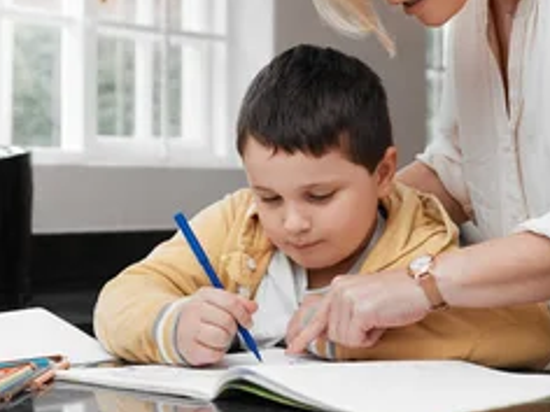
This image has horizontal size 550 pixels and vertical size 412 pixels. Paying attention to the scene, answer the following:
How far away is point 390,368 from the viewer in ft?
3.93

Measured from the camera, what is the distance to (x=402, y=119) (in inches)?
157

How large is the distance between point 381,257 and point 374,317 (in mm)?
329

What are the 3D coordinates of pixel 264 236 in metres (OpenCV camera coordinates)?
(-0.01, 0.03, 1.59)

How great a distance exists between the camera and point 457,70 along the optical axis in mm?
1565

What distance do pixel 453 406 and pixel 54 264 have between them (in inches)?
77.4

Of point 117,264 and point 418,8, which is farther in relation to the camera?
point 117,264

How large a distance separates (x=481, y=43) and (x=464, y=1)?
5.2 inches

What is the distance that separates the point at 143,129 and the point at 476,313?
210cm

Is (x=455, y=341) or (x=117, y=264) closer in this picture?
(x=455, y=341)

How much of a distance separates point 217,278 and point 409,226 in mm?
243

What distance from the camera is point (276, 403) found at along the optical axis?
3.49 feet

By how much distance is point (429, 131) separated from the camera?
426 centimetres

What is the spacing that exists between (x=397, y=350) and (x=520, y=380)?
226 millimetres

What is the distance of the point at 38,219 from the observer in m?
2.94

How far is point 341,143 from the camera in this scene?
4.96ft

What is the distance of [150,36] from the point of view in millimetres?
3385

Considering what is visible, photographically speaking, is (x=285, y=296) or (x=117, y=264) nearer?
(x=285, y=296)

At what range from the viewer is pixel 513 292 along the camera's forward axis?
122 cm

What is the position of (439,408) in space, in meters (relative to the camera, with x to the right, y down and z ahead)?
(0.12, 0.15, 0.99)

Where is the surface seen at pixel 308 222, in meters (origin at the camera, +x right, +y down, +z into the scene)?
(0.04, 0.02, 1.48)
